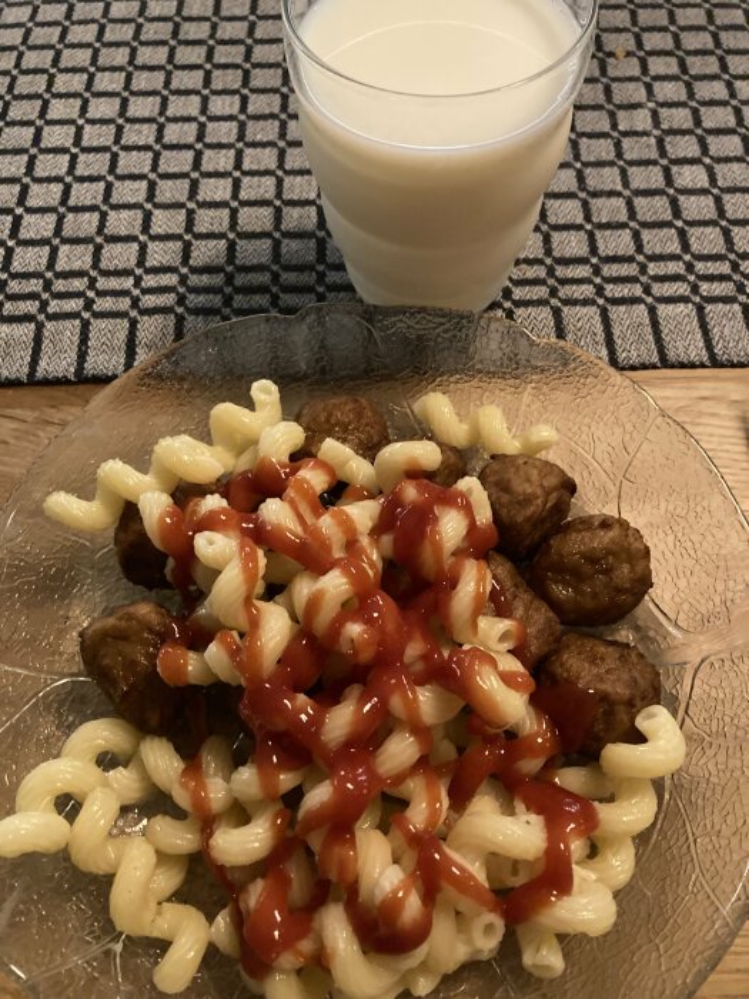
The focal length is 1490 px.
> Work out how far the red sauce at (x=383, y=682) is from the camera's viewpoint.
35.5 cm
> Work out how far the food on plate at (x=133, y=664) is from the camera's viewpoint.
37.4 cm
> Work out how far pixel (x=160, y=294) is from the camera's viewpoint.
49.4 cm
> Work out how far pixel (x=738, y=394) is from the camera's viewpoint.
46.6 cm
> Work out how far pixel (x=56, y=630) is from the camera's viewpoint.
40.7 cm
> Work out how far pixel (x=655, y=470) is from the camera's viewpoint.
42.2 cm
